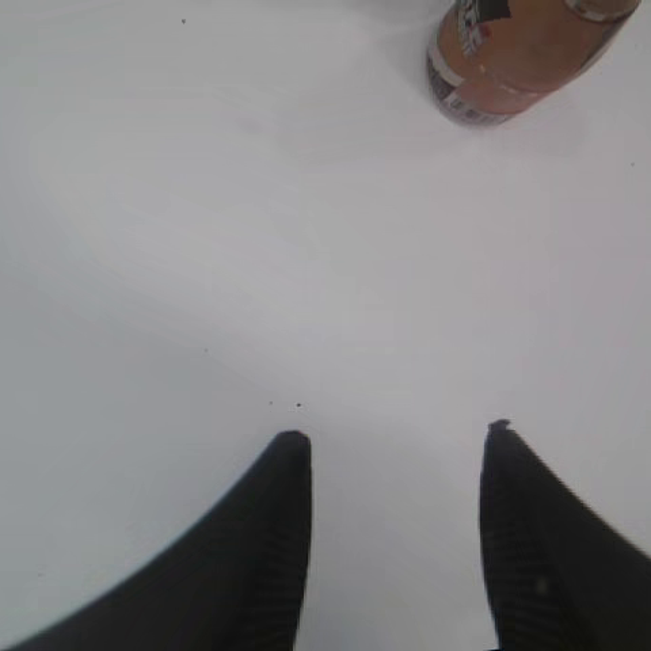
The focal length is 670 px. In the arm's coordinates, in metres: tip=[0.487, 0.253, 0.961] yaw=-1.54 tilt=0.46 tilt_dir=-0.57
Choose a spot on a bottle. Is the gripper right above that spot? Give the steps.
Bottle: pixel (501, 54)
Spot straight below the gripper: (280, 374)
Gap right in the image: about 0.074 m
Gap up in the image: about 0.127 m
Image right, in the arm's axes = (cos(yaw), sin(yaw)) = (cos(-1.54), sin(-1.54)) = (0.031, -1.000)
Image up, in the arm's axes = (-sin(yaw), cos(yaw)) = (1.000, 0.031)
Move = gap right * image right + gap up * image up = 0.074 * (0.031, -1.000) + 0.127 * (1.000, 0.031) = (0.129, -0.070) m
Goal = tip + move = (0.487, 0.253) + (0.129, -0.070) = (0.616, 0.183) m
Length of the move = sqrt(0.129^2 + (-0.070)^2) = 0.147 m
Lined up (within 0.02 m)? 0.147 >= 0.02, so no
